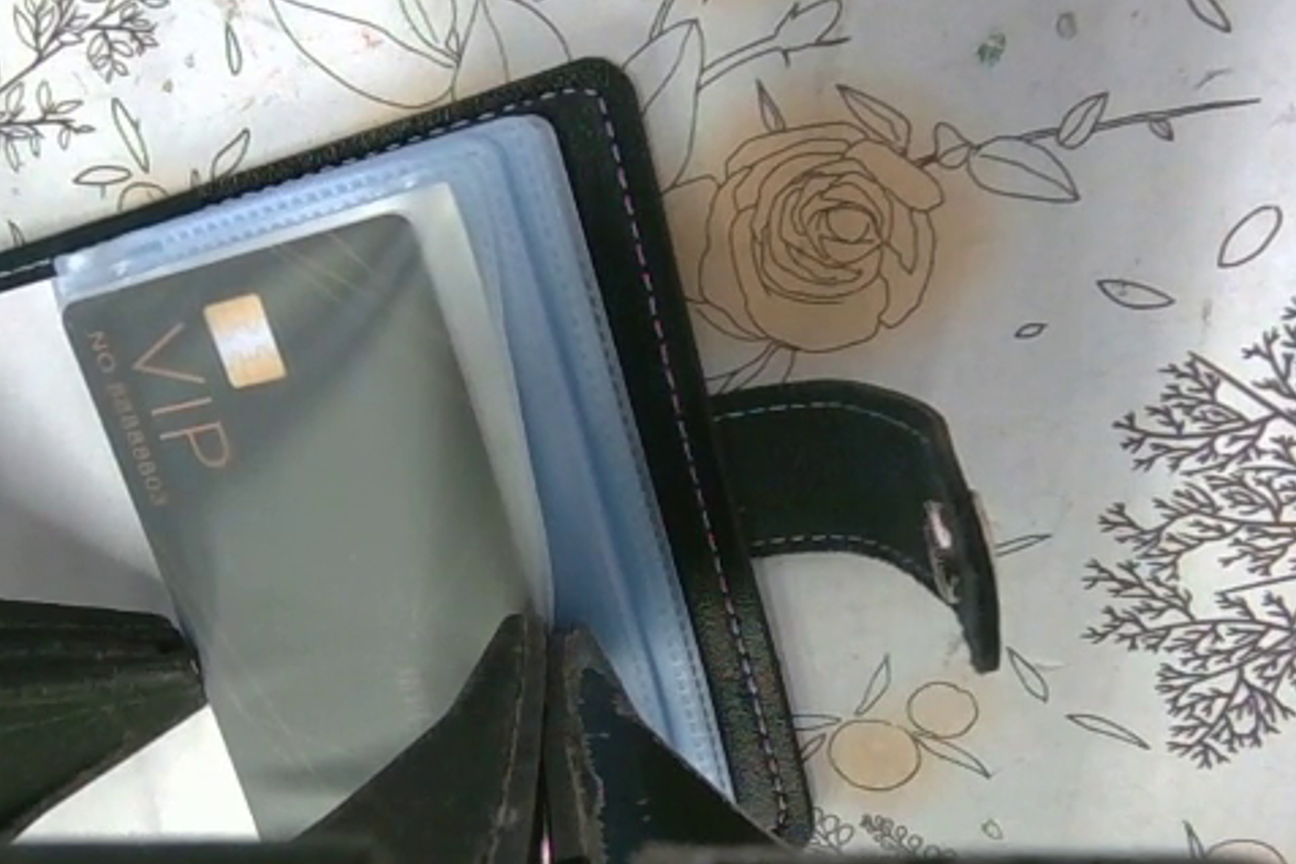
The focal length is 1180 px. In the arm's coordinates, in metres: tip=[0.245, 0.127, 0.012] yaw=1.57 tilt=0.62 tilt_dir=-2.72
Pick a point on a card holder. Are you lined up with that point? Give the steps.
Card holder: at (906, 501)
Spot straight below the gripper: (570, 615)
Error right in the image ~ 0.041 m
Error up in the image ~ 0.020 m
Image right, in the arm's axes = (cos(yaw), sin(yaw)) = (cos(1.57), sin(1.57)) = (0.001, 1.000)
Image up, in the arm's axes = (-sin(yaw), cos(yaw)) = (-1.000, 0.001)
Move = error right * image right + error up * image up = 0.041 * (0.001, 1.000) + 0.020 * (-1.000, 0.001) = (-0.020, 0.041) m
Target = tip + move = (0.245, 0.127) + (-0.020, 0.041) = (0.225, 0.168) m
Distance to move = sqrt((-0.020)**2 + 0.041**2) = 0.046 m
Lined up (within 0.02 m)? 0.046 >= 0.02, so no
